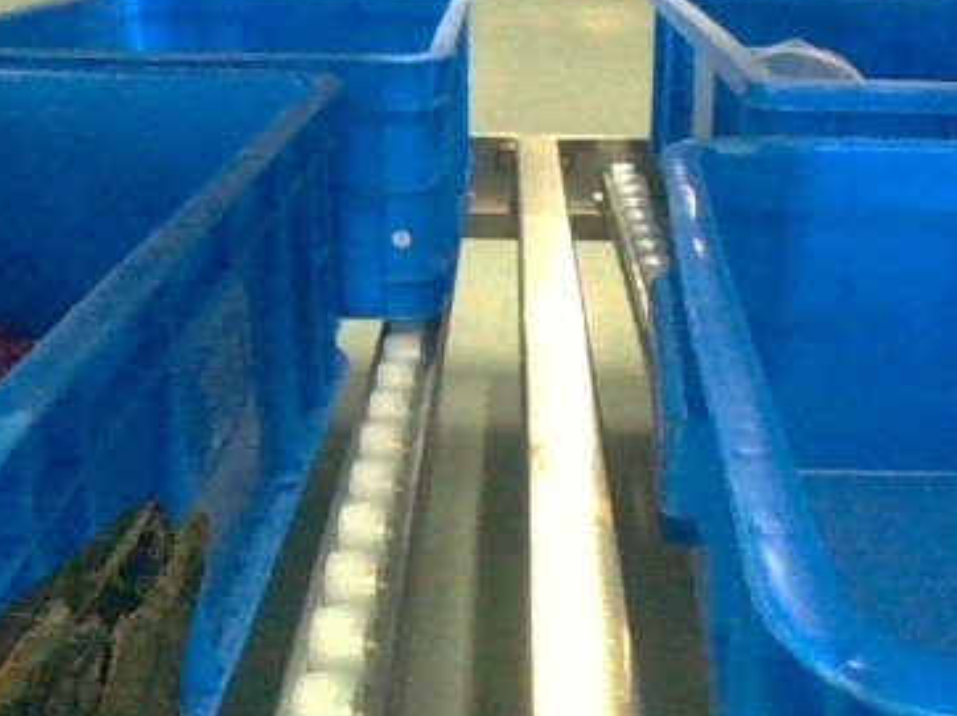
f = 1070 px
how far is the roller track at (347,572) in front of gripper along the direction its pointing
about 24.8 cm
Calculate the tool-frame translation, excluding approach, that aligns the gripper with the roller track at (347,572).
left: 8.8 cm and down: 24.9 cm
